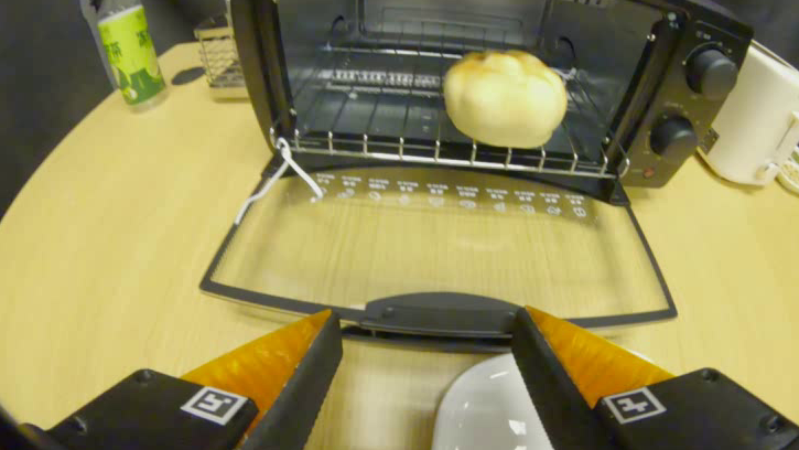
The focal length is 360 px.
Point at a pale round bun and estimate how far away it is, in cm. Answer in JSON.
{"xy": [505, 97], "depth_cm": 18.3}
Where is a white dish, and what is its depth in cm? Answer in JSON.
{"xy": [493, 448], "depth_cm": 13.2}
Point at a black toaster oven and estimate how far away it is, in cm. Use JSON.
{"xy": [686, 34], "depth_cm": 15.5}
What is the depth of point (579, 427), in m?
0.067
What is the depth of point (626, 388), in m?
0.076
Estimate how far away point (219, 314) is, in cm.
18.4
